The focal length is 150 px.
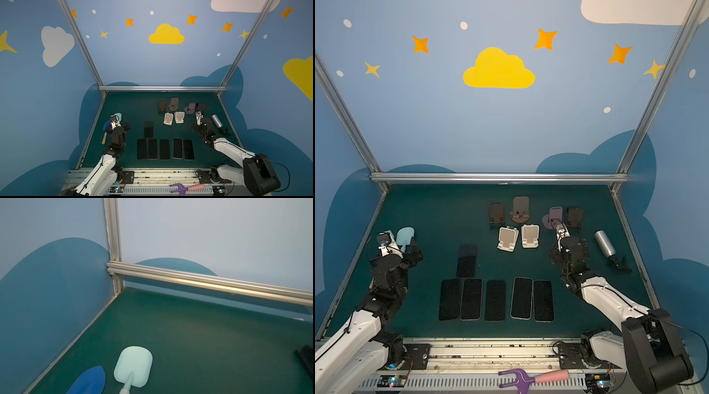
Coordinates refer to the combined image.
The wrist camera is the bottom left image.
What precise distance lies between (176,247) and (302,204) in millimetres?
293

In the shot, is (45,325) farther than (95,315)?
No

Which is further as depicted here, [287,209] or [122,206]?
[122,206]

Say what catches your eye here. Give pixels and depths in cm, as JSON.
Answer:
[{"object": "blue shovel", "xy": [87, 390], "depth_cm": 24.0}]

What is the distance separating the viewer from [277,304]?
0.500 metres

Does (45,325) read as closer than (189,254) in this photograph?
Yes

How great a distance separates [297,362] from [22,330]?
0.593 m

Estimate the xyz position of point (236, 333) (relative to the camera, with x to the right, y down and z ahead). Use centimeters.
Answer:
(21.6, 10.0, 41.9)

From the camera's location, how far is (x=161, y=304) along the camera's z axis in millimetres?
512

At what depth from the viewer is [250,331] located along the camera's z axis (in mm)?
434

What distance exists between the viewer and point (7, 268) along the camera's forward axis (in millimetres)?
234

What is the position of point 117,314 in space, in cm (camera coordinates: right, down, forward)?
(-12.5, 5.7, 44.5)

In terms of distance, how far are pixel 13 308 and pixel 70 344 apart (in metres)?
0.141

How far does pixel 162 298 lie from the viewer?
545mm

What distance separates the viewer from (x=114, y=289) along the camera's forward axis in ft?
1.859

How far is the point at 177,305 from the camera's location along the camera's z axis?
1.690 feet

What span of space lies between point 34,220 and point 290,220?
1.875 feet

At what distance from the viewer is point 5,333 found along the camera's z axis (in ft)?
0.752
